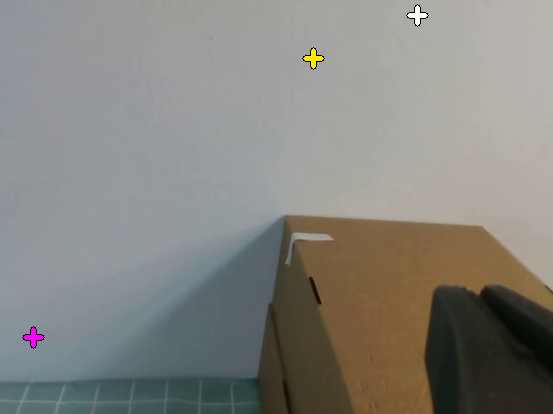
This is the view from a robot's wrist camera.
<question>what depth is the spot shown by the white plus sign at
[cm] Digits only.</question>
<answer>55.1</answer>
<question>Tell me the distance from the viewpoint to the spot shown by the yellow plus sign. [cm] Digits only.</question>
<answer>55.8</answer>
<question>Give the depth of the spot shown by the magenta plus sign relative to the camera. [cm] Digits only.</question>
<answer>69.9</answer>
